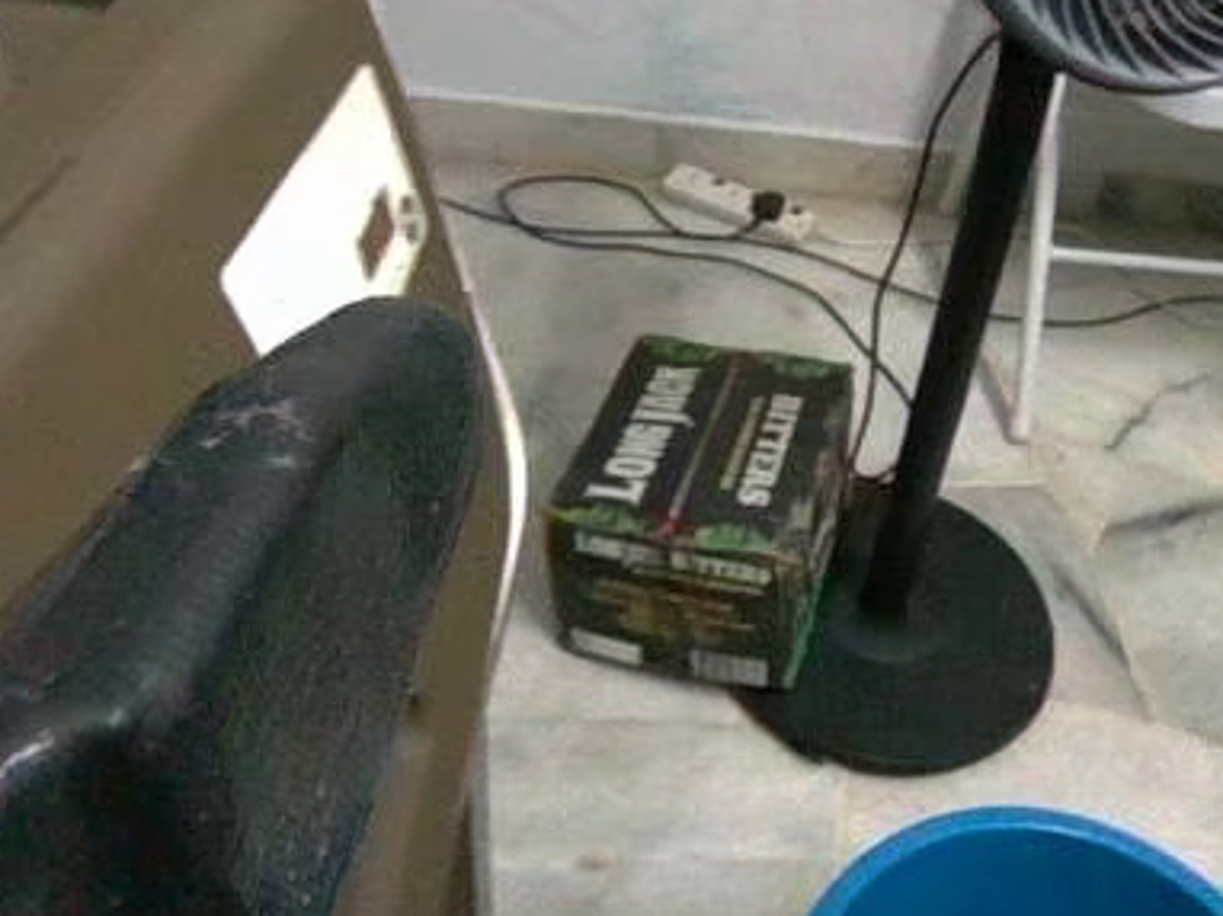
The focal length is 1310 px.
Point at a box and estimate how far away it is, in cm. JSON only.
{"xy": [693, 514], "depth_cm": 92.0}
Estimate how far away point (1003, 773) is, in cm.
96.3
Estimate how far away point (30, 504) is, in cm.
18.9
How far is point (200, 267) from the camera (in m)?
0.239
